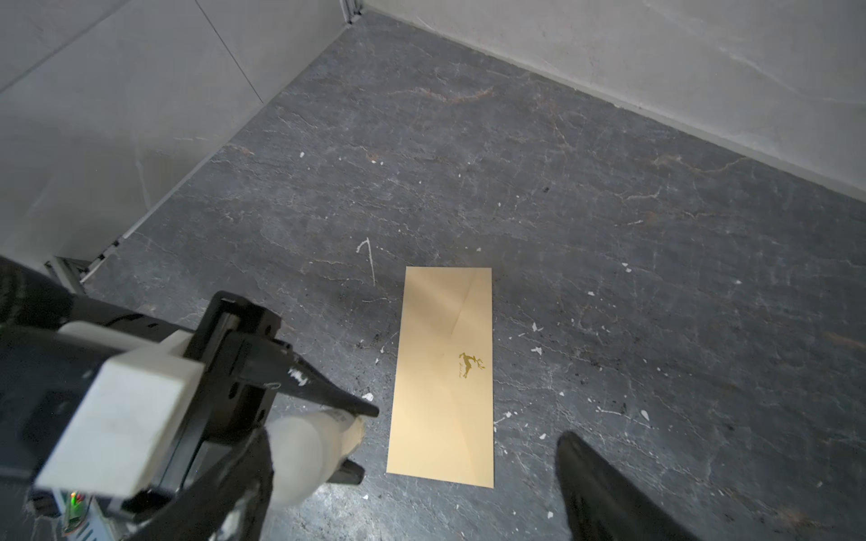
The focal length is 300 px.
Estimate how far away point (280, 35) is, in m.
0.608
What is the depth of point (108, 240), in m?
0.556
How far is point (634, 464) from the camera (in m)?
0.289
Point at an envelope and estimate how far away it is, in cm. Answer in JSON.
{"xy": [440, 446], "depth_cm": 31.9}
